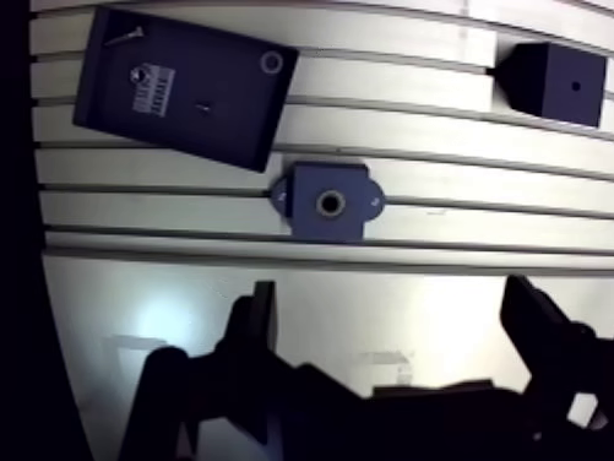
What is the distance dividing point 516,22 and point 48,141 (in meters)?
0.53

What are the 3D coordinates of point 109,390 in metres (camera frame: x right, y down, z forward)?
(-0.267, 0.216, 0.572)

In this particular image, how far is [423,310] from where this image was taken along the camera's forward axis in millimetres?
539

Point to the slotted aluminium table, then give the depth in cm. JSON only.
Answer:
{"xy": [503, 239], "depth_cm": 51.9}

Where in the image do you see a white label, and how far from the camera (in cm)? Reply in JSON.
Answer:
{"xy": [153, 90], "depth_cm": 44.7}

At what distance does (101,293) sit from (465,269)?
16.99 inches

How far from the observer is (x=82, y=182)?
1.590 ft

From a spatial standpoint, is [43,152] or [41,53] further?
[43,152]

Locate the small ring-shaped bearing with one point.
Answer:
(272, 63)

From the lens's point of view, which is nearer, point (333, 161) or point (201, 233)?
point (333, 161)

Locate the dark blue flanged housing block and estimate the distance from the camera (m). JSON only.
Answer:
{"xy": [327, 202], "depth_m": 0.481}

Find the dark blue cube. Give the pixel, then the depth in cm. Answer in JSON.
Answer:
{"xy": [554, 81], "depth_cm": 38.5}

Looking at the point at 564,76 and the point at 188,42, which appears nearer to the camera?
the point at 564,76

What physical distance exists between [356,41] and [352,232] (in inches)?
7.71

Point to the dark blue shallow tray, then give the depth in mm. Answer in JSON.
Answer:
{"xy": [221, 128], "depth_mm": 463}

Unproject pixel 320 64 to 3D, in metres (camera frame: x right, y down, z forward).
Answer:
(0.013, -0.165, 0.449)

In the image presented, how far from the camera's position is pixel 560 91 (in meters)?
0.39

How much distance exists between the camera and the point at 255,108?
0.46m

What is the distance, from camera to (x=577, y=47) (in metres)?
0.44

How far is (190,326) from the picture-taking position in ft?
1.76

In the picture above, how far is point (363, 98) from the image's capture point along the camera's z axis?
0.46m

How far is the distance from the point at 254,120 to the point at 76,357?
1.261 feet

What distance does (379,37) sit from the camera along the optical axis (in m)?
0.44
